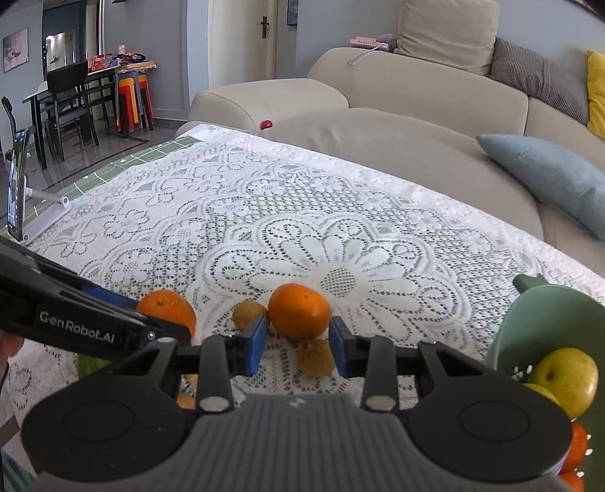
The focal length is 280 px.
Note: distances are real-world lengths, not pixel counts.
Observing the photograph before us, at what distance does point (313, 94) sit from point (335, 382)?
3.371 ft

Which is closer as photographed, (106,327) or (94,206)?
(106,327)

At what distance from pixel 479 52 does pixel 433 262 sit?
1.142 meters

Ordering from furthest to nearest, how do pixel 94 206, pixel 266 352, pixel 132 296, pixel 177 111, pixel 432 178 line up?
pixel 177 111 > pixel 432 178 > pixel 94 206 > pixel 132 296 > pixel 266 352

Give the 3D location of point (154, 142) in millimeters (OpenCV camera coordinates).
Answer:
(-1164, -913, 1962)

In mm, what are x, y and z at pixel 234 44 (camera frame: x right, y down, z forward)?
(-587, -1922, 2024)

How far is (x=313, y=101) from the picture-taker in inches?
36.05

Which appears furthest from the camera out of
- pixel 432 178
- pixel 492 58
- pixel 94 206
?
pixel 492 58

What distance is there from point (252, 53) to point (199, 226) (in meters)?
2.778

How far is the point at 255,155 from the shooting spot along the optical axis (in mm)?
497

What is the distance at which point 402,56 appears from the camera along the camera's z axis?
934mm

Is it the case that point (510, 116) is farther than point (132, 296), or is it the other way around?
point (510, 116)

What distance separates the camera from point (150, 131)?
223.7cm

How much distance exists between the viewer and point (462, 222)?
35.1 cm

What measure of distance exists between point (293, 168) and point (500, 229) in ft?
1.126

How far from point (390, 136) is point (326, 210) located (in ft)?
1.328

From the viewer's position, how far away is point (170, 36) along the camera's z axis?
1.665 m

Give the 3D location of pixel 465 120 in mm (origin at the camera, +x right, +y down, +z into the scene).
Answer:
(641, -515, 862)

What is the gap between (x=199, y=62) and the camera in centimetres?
181.4

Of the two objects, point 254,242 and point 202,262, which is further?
point 254,242

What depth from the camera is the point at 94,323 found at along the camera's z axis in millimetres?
87

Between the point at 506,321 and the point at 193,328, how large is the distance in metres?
0.199

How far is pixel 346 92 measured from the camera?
1085 millimetres
